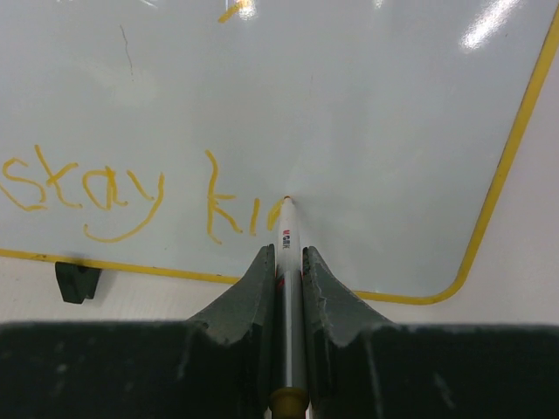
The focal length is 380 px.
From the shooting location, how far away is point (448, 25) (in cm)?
16.5

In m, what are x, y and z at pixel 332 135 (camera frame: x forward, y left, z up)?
(0.197, -0.028, 0.039)

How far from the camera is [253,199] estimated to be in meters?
0.22

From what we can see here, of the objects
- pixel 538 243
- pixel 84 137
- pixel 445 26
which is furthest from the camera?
pixel 538 243

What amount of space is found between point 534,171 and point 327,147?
0.23m

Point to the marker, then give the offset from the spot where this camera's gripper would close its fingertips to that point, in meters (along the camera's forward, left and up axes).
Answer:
(286,236), offset (0.013, 0.001, 0.006)

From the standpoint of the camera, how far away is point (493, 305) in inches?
10.72

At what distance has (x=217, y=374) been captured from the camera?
0.05 meters

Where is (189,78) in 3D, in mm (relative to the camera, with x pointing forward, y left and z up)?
(193, 46, 66)

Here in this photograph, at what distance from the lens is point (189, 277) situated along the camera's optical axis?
0.847 ft

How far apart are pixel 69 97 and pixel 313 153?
0.14 meters

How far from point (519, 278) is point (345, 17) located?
23.5 cm

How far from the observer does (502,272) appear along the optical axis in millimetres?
282

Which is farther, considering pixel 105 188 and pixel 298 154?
pixel 105 188

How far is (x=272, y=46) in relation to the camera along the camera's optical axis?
18.0 cm

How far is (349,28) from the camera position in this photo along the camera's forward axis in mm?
171

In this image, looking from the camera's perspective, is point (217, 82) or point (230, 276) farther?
point (230, 276)

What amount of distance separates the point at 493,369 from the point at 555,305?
312 millimetres
